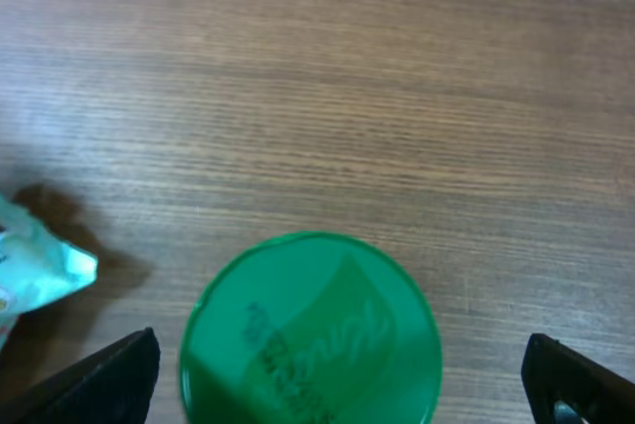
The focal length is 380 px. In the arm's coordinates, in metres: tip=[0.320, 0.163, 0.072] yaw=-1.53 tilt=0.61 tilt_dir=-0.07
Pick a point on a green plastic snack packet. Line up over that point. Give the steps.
Green plastic snack packet: at (27, 269)
Going straight down, the gripper lands at: (339, 351)
Error right in the image ~ -0.113 m
Error up in the image ~ 0.021 m
Image right, in the arm's axes = (cos(yaw), sin(yaw)) = (cos(-1.53), sin(-1.53)) = (0.041, -0.999)
Image up, in the arm's axes = (-sin(yaw), cos(yaw)) = (0.999, 0.041)
Move = error right * image right + error up * image up = -0.113 * (0.041, -0.999) + 0.021 * (0.999, 0.041) = (0.016, 0.114) m
Target = tip + move = (0.320, 0.163) + (0.016, 0.114) = (0.336, 0.277) m
Distance to move = sqrt(0.016**2 + 0.114**2) = 0.115 m
Already lined up (within 0.02 m)? 0.115 >= 0.02, so no
